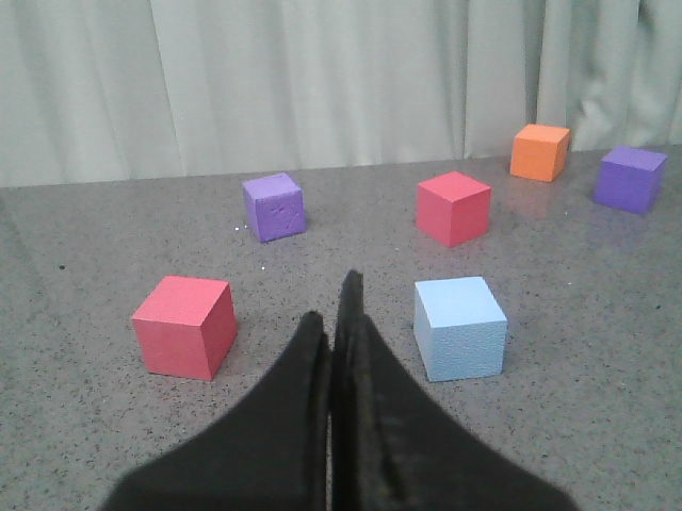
> Estimate the camera's range to point [13, 468]. Use metres. Reply in plain English.
From where the picture was taken, point [13, 468] is about 0.38 meters away.
> farther from camera: point [286, 182] or point [468, 52]? Reply in plain English.
Between point [468, 52] and point [286, 182], the one that lies farther from the camera is point [468, 52].
> Let me know the depth of point [660, 333]. Use metres. Reply in plain English.
The depth at point [660, 333] is 0.46 meters.
> How far away from the viewer does point [281, 184] sit (metres)? Reply in plain English.
Point [281, 184] has a depth from the camera of 0.64 meters.
